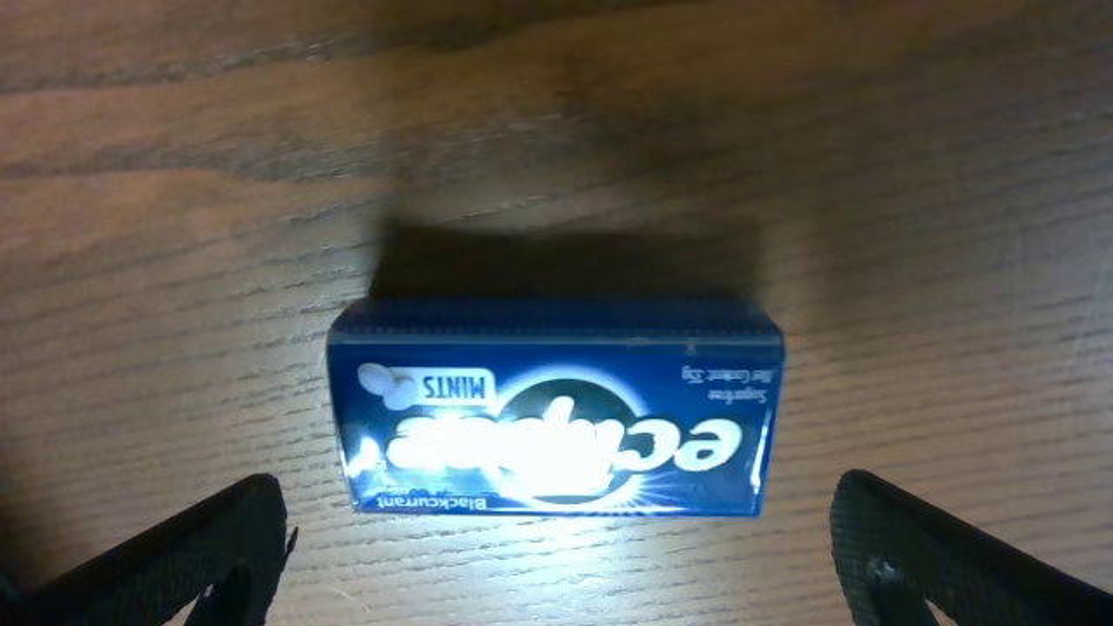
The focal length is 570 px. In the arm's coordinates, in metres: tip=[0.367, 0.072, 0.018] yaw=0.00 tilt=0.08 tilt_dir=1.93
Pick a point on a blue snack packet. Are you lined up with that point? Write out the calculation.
Blue snack packet: at (539, 407)
Where the gripper would land: (552, 486)
Gap right in the image ≈ -0.002 m
Gap up in the image ≈ 0.016 m
Image right, in the arm's axes = (cos(yaw), sin(yaw)) = (cos(0.00), sin(0.00)) = (1.000, 0.000)
Image up, in the arm's axes = (-sin(yaw), cos(yaw)) = (0.000, 1.000)
Move = gap right · image right + gap up · image up = -0.002 · (1.000, 0.000) + 0.016 · (0.000, 1.000) = (-0.002, 0.016) m
Goal = tip + move = (0.367, 0.072) + (-0.002, 0.016) = (0.365, 0.088) m
Distance to move = √((-0.002)² + 0.016²) = 0.016 m
Lined up (within 0.02 m)? 0.016 < 0.02, so yes
